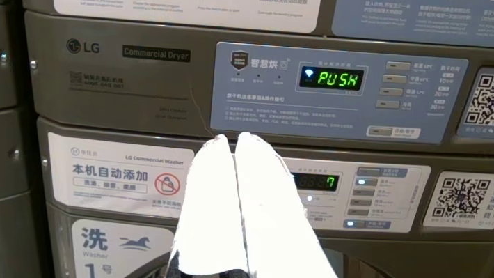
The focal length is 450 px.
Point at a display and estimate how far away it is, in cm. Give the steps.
Location: (316, 76)
Edge pixels: (299, 76), (363, 80)
Size in pixels = √((363 - 299)² + (80 - 76)²) = 64 px
Actual size ≈ 7.0 cm
Distance from the camera = focal length · actual size / size in pixels = 450 · 7.0 / 64 = 49.2 cm
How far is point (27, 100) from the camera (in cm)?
60.4
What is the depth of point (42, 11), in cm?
49.7
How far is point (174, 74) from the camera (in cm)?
50.8
